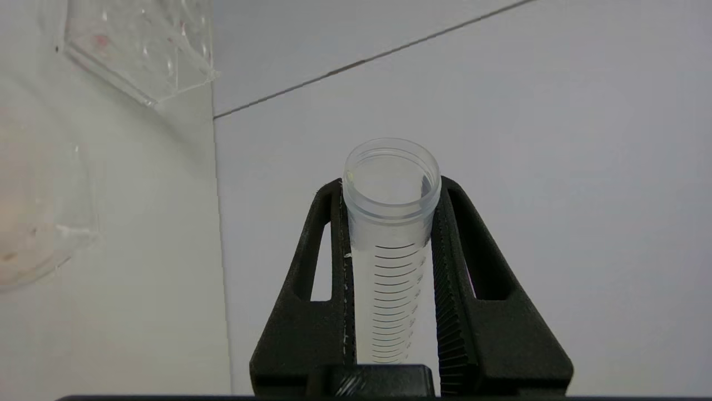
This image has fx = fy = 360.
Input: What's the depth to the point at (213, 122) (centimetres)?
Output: 44.1 centimetres
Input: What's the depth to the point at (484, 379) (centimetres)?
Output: 8.7 centimetres
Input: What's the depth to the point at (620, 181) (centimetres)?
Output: 29.1 centimetres
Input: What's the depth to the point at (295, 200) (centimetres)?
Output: 37.6 centimetres
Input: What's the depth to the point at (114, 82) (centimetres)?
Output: 30.4 centimetres
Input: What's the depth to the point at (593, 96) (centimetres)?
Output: 31.1 centimetres
